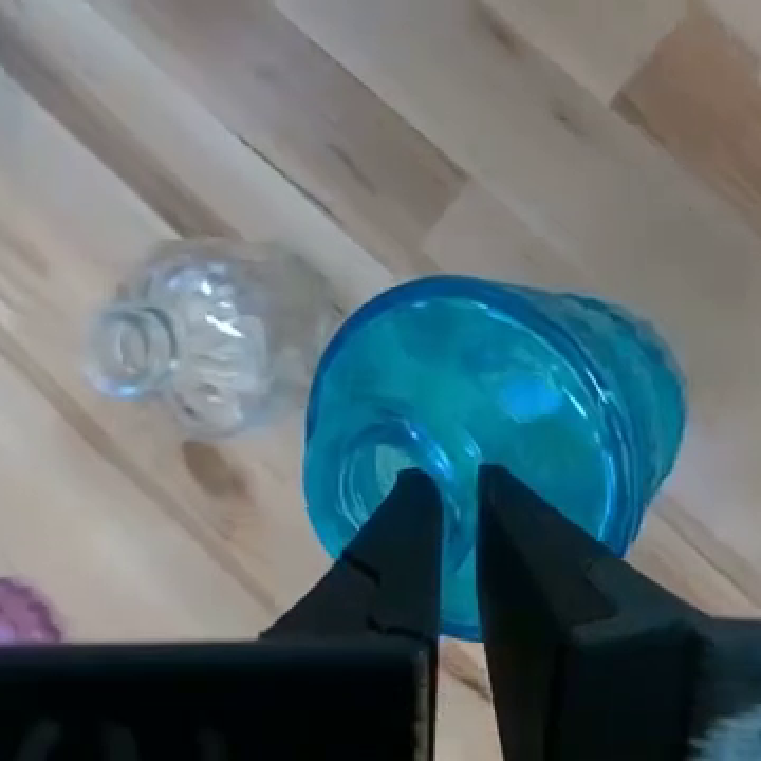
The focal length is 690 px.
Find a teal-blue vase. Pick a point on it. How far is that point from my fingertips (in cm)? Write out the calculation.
Where the fingertips would meet: pixel (456, 498), depth ~ 10.9 cm
Teal-blue vase: pixel (483, 373), depth ~ 11.7 cm
Ahead = object depth - fingertip depth = 11.7 - 10.9 = 0.8 cm
Right of the fingertips ~ 0.5 cm
Down from the fingertips ~ -2.0 cm
Straight-line distance = sqrt(ahead**2 + right**2 + down**2) = sqrt(0.8**2 + 0.5**2 + (-2.0)**2) = 2.2 cm
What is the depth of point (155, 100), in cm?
26.3
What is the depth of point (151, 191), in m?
0.270
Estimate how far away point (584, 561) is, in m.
0.073
